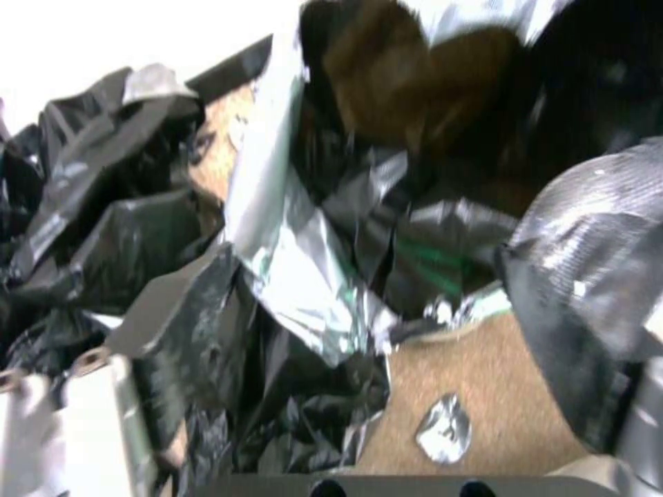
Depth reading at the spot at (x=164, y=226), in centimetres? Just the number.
39.3

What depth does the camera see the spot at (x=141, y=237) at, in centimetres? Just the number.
37.3

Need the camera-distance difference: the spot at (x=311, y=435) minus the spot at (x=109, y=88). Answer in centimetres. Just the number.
-11.1

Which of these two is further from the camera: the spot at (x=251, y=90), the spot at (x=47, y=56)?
spot at (x=251, y=90)

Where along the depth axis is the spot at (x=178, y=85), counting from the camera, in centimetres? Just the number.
51.0

